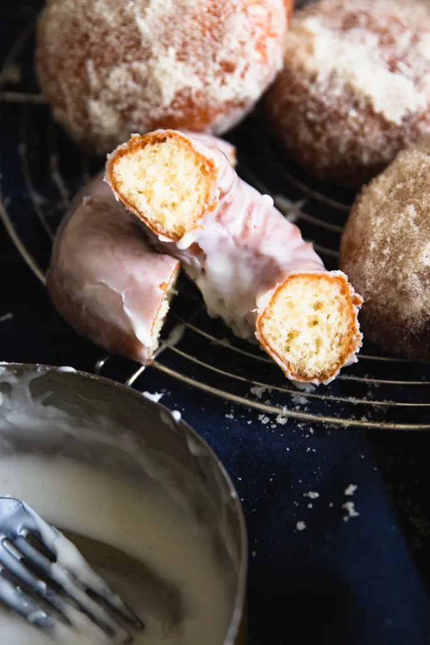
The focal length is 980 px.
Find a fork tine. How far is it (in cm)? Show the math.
Location: (75, 575)
Opposite edges: (24, 530), (142, 623)
Size in pixels = √((142 − 24)² + (623 − 530)²) = 150 px
Real size ≈ 3.8 cm
Distance from the camera = focal length × real size ÷ size in pixels = 980 × 3.8 ÷ 150 = 24.8 cm
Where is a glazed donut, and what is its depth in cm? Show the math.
Location: (239, 252)
Opposite edges: (131, 138), (347, 363)
Size in pixels = √((347 − 131)² + (363 − 138)²) = 312 px
Real size ≈ 8.7 cm
Distance from the camera = focal length × real size ÷ size in pixels = 980 × 8.7 ÷ 312 = 27.3 cm
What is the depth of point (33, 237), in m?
0.327
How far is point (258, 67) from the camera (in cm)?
31.0
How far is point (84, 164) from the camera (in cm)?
35.4
